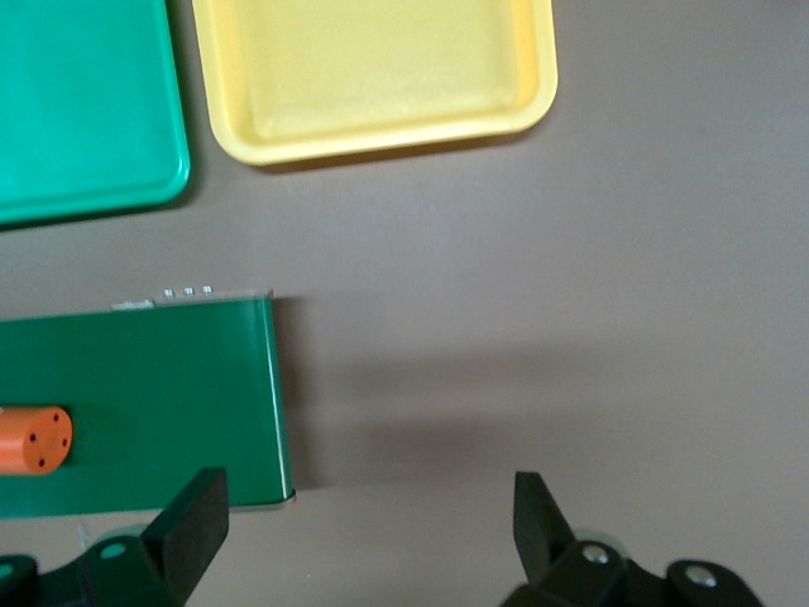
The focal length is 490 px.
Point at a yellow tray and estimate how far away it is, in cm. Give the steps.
Position in the image: (379, 63)
Edge pixels: (205, 83), (556, 83)
Size in pixels = 556 − 205 = 351 px
True size ≈ 26.6 cm
Depth = focal length × true size / size in pixels = 490 × 26.6 / 351 = 37.1 cm
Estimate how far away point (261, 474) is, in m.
0.357
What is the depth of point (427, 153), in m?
0.396
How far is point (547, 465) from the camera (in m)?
0.416
